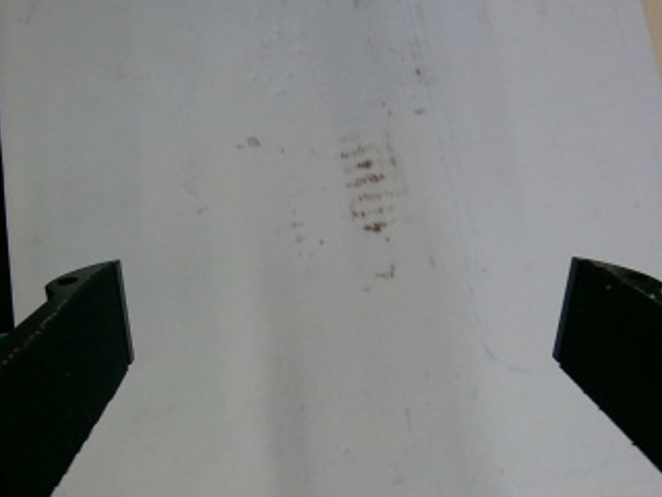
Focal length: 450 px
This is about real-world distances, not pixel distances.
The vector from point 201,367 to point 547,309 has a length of 247 mm.
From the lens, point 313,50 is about 327 mm away.
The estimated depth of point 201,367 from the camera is 280 mm.
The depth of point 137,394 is 270 mm.
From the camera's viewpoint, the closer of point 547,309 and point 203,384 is point 203,384.
